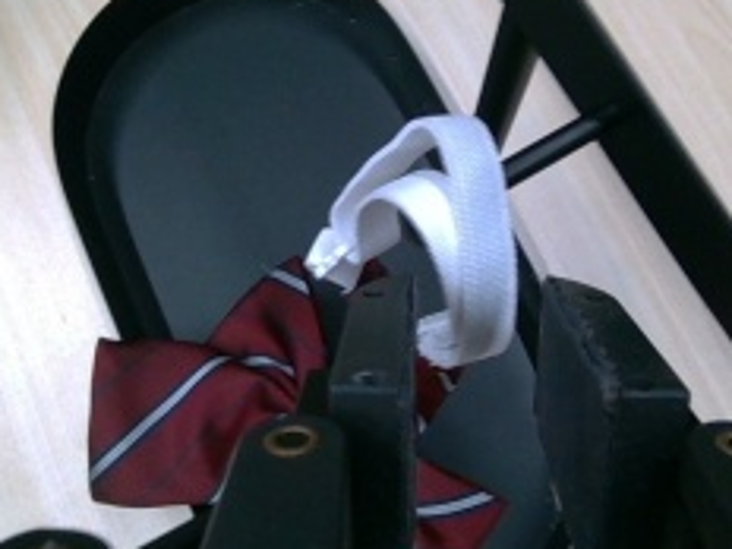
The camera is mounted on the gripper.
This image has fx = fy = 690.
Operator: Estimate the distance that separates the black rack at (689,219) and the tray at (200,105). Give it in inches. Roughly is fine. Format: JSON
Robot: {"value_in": 10}
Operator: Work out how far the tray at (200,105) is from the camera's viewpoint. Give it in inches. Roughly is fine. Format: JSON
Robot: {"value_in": 12}
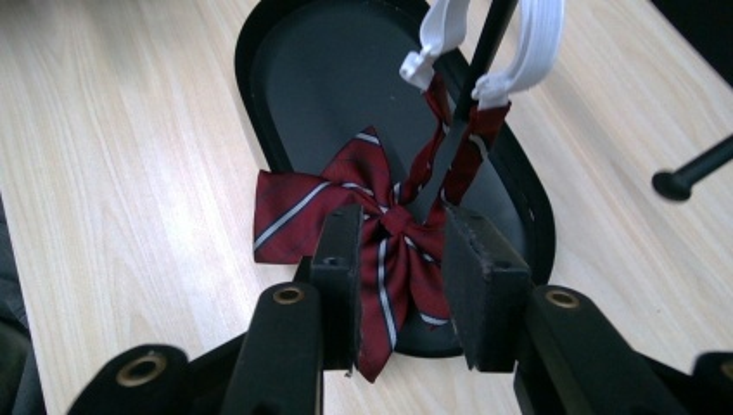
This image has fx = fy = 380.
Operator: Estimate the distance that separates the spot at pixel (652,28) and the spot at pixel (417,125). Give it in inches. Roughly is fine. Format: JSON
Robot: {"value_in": 8}
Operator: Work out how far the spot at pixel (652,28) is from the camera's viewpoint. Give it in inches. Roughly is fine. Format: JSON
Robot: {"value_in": 12}
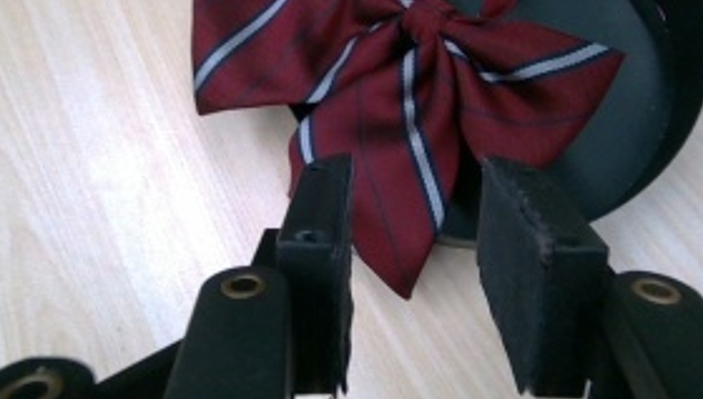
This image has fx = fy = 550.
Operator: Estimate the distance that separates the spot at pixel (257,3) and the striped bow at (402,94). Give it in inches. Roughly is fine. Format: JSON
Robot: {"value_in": 3}
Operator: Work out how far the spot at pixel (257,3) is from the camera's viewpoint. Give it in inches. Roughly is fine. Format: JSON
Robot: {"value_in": 8}
